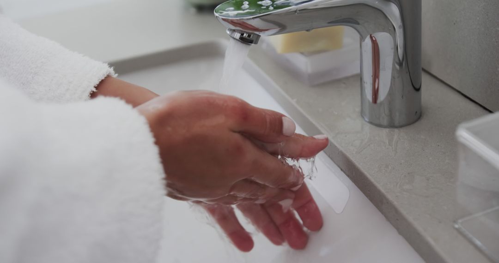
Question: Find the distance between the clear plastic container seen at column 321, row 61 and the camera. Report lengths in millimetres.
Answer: 714 mm

